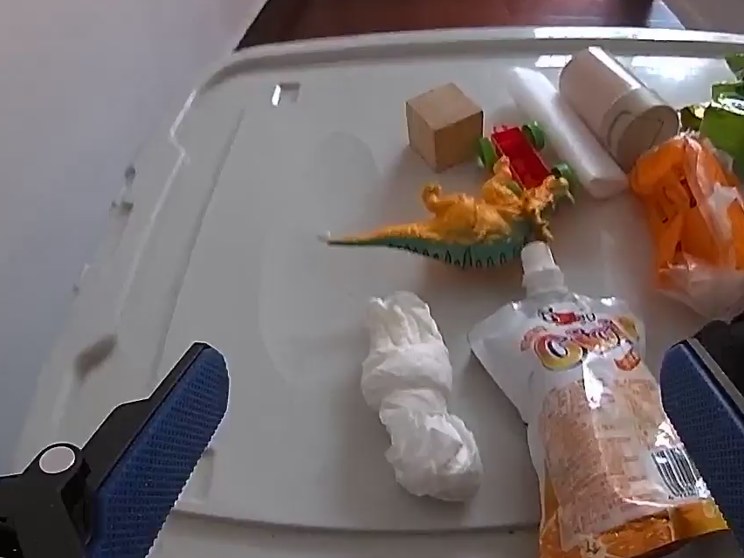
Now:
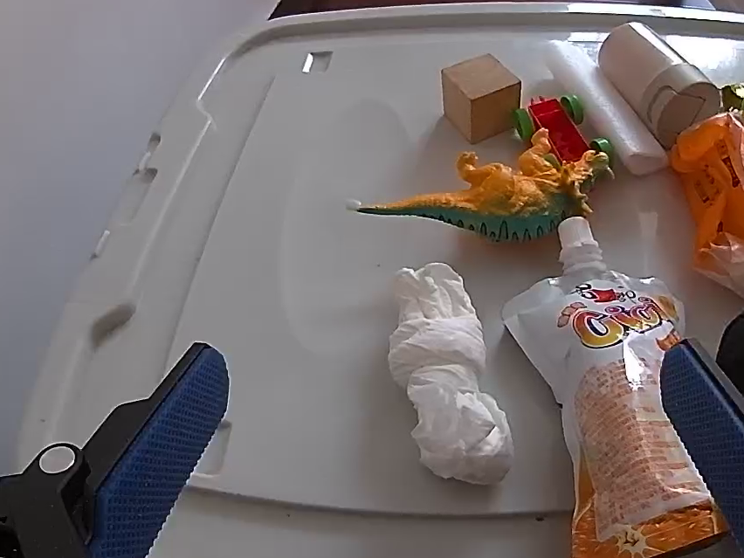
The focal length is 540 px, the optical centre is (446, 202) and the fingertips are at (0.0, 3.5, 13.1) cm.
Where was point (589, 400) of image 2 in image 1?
[552, 419]
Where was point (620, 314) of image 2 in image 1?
[580, 336]
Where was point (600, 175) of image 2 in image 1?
[561, 201]
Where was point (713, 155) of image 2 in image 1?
[670, 177]
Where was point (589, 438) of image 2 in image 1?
[552, 455]
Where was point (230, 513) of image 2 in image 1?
[217, 535]
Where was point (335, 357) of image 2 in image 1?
[312, 385]
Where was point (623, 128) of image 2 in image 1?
[583, 153]
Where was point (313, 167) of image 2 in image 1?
[285, 200]
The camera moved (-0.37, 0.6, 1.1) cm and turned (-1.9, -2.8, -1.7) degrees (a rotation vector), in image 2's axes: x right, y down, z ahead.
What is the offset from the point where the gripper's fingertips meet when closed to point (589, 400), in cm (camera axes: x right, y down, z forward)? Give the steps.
Match in image 1: (552, 419)
Lens distortion: too large to triangulate
Depth by eye ≈ 16.2 cm
Right of the camera ≈ 4.6 cm
Down from the camera ≈ 6.4 cm
Offset = (right, down, depth) - fingertips = (4.6, 6.4, 16.2) - (0.0, 3.5, 13.1) = (4.6, 2.9, 3.1) cm
If I closed now, would that point be between the fingertips? no
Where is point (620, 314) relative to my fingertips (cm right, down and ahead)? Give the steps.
Match in image 1: (580, 336)
Lens distortion: too large to triangulate
Depth by eye ≈ 18.6 cm
Right of the camera ≈ 6.3 cm
Down from the camera ≈ 4.1 cm
Offset = (right, down, depth) - fingertips = (6.3, 4.1, 18.6) - (0.0, 3.5, 13.1) = (6.3, 0.6, 5.5) cm
If I closed now, would that point be between the fingertips? no
